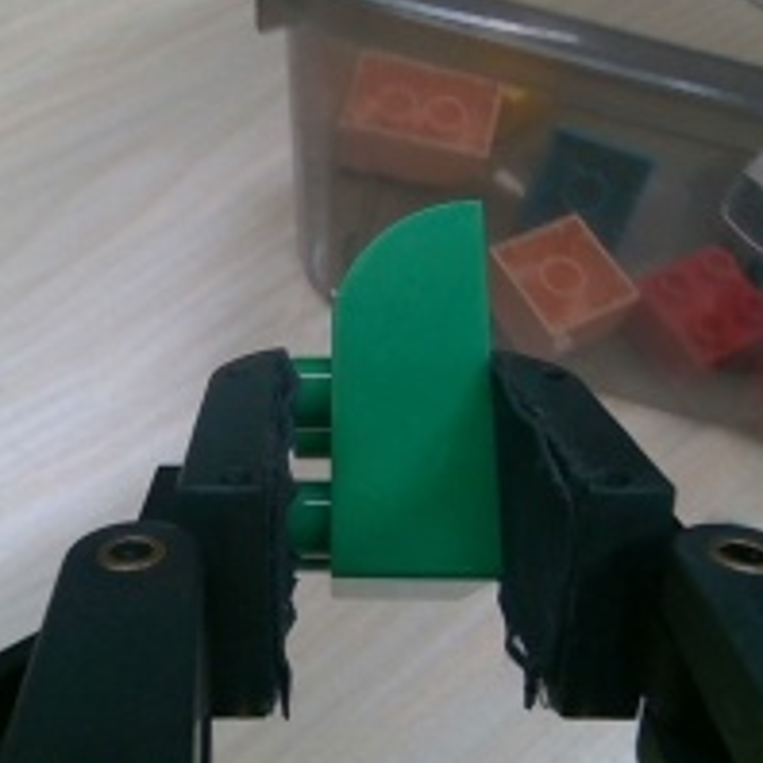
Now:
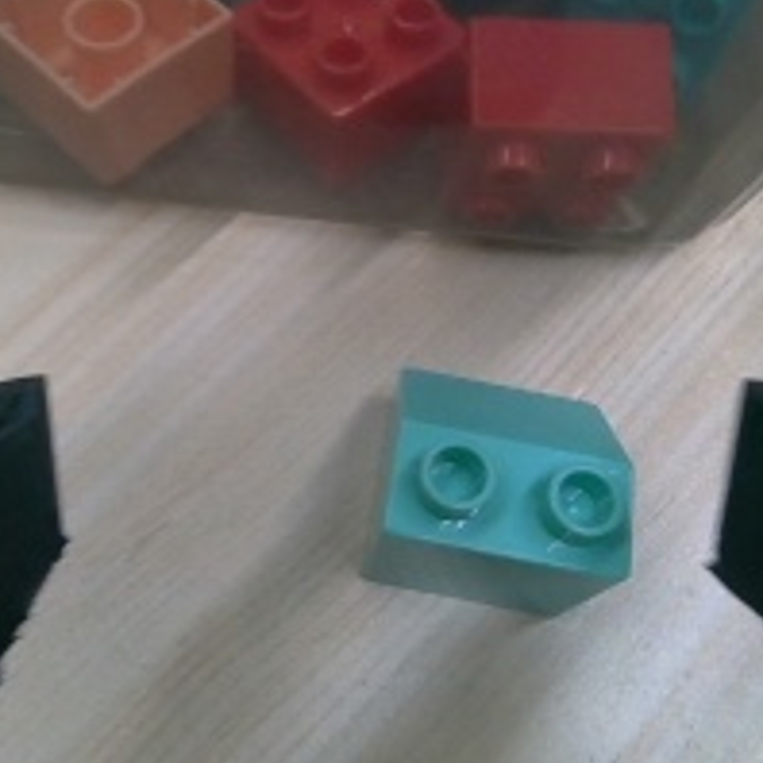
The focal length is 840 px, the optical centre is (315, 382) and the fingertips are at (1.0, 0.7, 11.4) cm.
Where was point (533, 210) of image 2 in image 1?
out of view
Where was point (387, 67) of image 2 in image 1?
[733, 336]
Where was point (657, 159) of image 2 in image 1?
out of view
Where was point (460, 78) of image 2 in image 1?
out of view
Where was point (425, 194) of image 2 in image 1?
[732, 407]
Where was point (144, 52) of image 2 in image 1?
[585, 303]
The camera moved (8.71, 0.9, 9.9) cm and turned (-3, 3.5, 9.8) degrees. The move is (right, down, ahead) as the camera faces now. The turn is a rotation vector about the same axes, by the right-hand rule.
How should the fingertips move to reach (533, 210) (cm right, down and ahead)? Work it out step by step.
Same point in image 1: out of view, so can't triangulate
Depth by eye: about 14.5 cm
Right of the camera = (x - centre x) * depth / focal length = (533 - 315) * 14.5 / 840 = 3.8 cm
Down from the camera = (y - centre y) * depth / focal length = (210 - 382) * 14.5 / 840 = -3.0 cm
From the fingertips = (right, down, depth) - fingertips = (3.8, -3.0, 14.5) - (1.0, 0.7, 11.4) = (2.8, -3.7, 3.1) cm
Between the fingers? no
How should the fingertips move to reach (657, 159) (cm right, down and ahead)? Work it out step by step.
Same point in image 1: out of view, so can't triangulate
Depth by eye: about 13.0 cm
Right of the camera = (x - centre x) * depth / focal length = (657 - 315) * 13.0 / 840 = 5.3 cm
Down from the camera = (y - centre y) * depth / focal length = (159 - 382) * 13.0 / 840 = -3.5 cm
From the fingertips = (right, down, depth) - fingertips = (5.3, -3.5, 13.0) - (1.0, 0.7, 11.4) = (4.3, -4.2, 1.6) cm
Between the fingers? no
